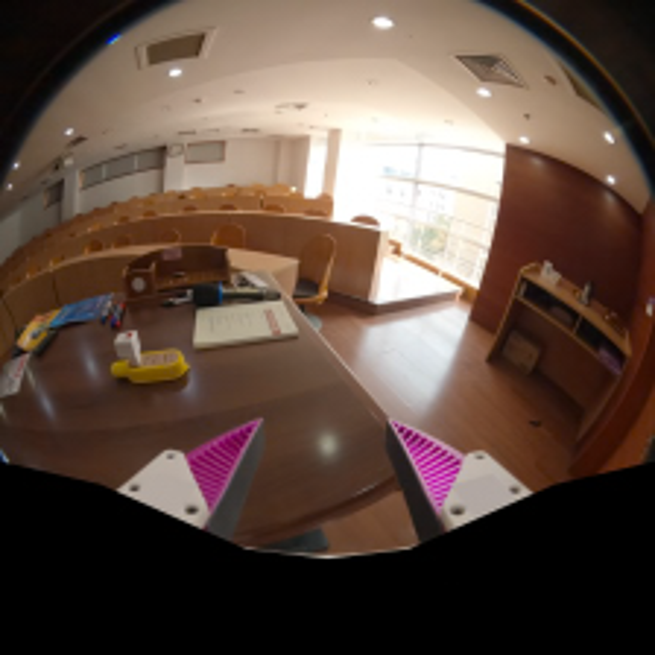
depth of pixel (x=299, y=176) relative to the wooden floor at (x=440, y=366), how much more
In feet, please. Number only. Answer: 12.5
Distance of the dark brown table at (x=293, y=396) from camera < 2 feet? Answer: yes
Depth of pixel (x=410, y=308) from the viewer? In feet, please. Number only. Answer: 10.4
Need to know how much deeper pixel (x=366, y=153) is than pixel (x=524, y=366). In feet, please. Number only. Answer: 8.7
Can you measure the dark brown table at (x=293, y=396) to pixel (x=416, y=293)? In feet, please. Number only. Answer: 10.2
Let me check the distance from pixel (x=127, y=422) to the wooden floor at (x=440, y=366). In feet, please. Number only. Answer: 7.6
Does the camera see pixel (x=127, y=422) from a shorter distance than pixel (x=168, y=255)? Answer: yes
Distance of pixel (x=168, y=255) relative to pixel (x=299, y=176)? In feet, please. Number only. Answer: 21.1
